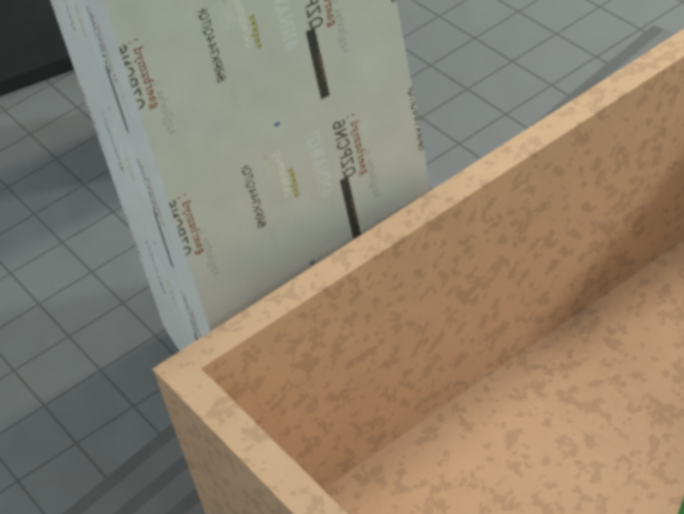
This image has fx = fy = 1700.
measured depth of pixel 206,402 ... 434 mm
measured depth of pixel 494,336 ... 513 mm
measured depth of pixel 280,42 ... 431 mm
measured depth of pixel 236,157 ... 445 mm
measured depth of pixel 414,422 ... 510 mm
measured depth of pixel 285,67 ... 436 mm
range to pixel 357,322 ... 472 mm
